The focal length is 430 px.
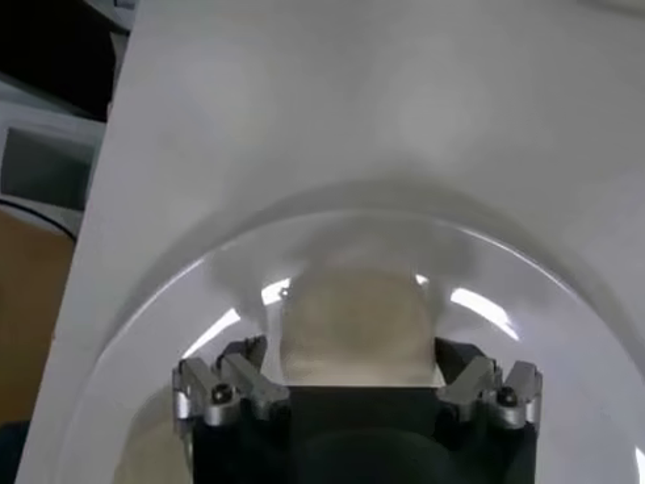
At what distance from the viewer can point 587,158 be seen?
248mm

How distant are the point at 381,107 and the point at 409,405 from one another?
172 millimetres

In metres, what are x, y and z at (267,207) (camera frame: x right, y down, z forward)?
(-0.032, -0.020, 0.254)

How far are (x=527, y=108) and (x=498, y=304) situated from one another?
11.7cm

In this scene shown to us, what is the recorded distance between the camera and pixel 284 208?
0.253 m

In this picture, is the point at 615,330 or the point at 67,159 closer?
the point at 615,330

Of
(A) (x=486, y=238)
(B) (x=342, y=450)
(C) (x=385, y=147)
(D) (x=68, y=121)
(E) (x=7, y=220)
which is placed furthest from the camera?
(E) (x=7, y=220)

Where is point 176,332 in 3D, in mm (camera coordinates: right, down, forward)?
(-77, 48, 229)

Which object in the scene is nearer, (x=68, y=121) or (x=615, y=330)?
(x=615, y=330)

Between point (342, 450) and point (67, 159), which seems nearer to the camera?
point (342, 450)

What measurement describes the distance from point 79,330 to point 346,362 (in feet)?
0.528

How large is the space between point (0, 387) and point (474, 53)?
1.236m

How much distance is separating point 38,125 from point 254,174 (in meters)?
0.723

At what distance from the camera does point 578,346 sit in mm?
224

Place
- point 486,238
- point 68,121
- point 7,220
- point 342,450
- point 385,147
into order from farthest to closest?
point 7,220, point 68,121, point 385,147, point 486,238, point 342,450

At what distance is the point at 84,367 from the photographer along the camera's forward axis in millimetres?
251

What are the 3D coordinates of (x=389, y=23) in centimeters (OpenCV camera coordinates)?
(4.0, -13.2, 25.8)

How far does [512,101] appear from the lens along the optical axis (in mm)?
252

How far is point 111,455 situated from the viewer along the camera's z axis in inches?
9.02

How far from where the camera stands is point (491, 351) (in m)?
0.234

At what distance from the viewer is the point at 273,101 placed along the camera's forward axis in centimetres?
25.8

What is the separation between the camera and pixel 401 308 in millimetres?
223

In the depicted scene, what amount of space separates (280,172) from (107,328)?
5.36 inches
